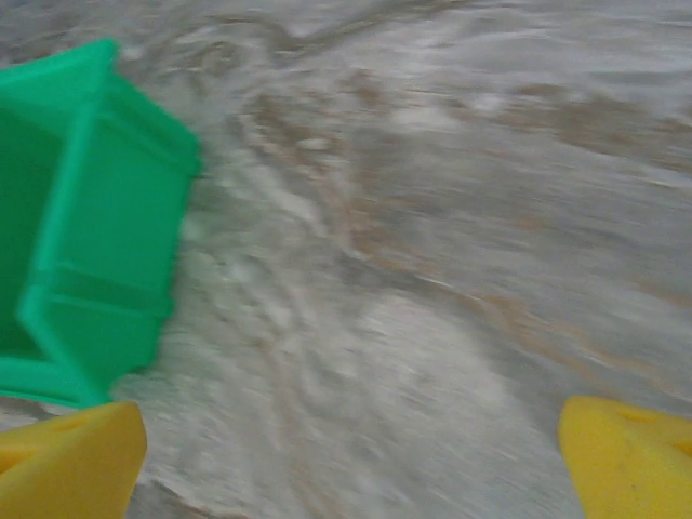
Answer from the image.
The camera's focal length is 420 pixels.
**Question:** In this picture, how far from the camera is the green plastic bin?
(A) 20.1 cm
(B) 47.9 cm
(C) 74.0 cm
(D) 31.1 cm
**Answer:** A

